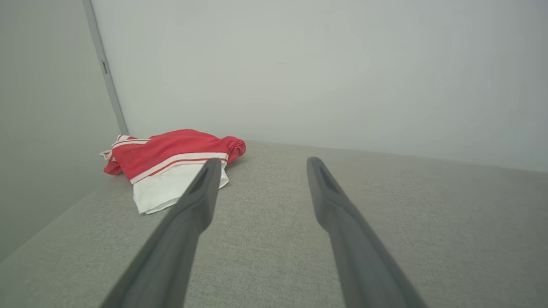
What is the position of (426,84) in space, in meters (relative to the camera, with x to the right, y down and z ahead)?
(0.399, -0.182, 0.557)

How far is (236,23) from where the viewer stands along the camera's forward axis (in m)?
0.584

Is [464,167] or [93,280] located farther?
[464,167]

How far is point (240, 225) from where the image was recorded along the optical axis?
0.912 ft

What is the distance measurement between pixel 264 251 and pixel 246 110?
0.520m

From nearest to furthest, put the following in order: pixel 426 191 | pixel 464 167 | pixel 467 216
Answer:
pixel 467 216, pixel 426 191, pixel 464 167

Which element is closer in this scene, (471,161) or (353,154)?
(353,154)

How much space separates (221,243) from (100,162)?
2.450 feet

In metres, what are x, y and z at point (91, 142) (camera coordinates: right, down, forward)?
(-0.614, -0.037, 0.704)

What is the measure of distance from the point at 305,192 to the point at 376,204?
0.103 metres

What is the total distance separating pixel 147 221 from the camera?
0.950 feet

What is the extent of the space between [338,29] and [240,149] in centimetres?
40.9

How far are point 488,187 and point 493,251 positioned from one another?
0.530 ft

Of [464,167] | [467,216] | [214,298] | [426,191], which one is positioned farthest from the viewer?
[464,167]

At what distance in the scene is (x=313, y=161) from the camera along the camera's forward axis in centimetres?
9.9

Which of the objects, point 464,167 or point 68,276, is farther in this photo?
point 464,167

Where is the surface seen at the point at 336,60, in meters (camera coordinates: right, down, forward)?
(0.167, -0.250, 0.576)

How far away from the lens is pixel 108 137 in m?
0.766

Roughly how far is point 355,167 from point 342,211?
35.5 cm

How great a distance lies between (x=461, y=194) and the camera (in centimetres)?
32.8

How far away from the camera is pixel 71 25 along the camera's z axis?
0.574 m

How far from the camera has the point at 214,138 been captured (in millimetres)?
389

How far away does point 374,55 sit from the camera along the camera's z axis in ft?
1.810
